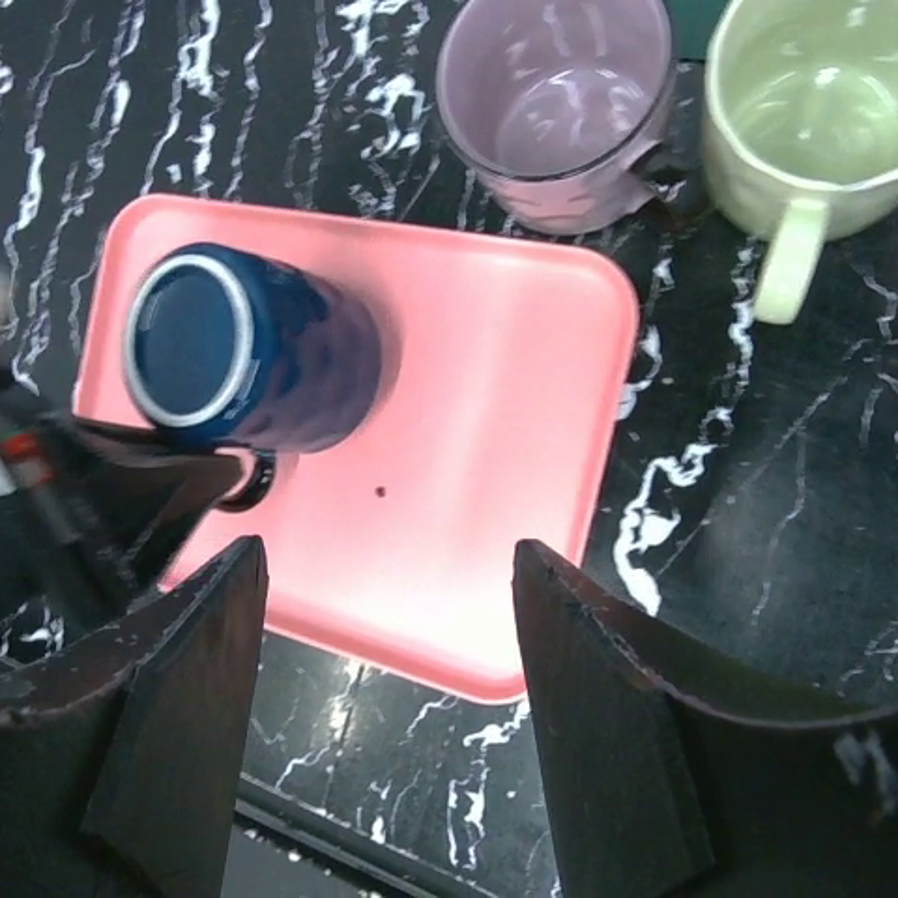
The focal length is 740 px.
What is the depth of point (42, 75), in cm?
46.5
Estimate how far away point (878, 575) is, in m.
0.306
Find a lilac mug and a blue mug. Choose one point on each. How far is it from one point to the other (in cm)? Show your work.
Lilac mug: pixel (552, 85), depth ≈ 35.0 cm
Blue mug: pixel (249, 354), depth ≈ 27.7 cm
Gap across the image ≈ 19.1 cm
Depth gap = 35.0 - 27.7 = 7.3 cm
Distance = √(gap across the image² + depth gap²) = √(19.1² + 7.3²) = 20.4 cm
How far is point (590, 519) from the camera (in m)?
0.342
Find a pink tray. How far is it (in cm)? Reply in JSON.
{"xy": [391, 532], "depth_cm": 37.9}
